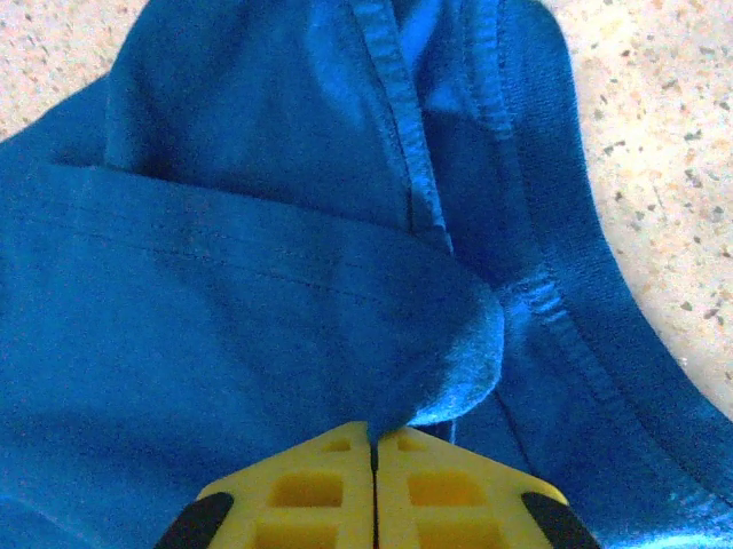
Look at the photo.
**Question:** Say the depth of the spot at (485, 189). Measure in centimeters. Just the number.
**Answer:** 12.3

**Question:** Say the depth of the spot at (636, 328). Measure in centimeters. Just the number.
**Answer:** 11.8

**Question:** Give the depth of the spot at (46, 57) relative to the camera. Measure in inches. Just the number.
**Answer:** 6.6

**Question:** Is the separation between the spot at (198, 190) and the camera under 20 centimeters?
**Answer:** Yes

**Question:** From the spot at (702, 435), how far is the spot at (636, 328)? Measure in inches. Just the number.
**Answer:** 1.3

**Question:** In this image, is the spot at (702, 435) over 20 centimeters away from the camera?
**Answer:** No

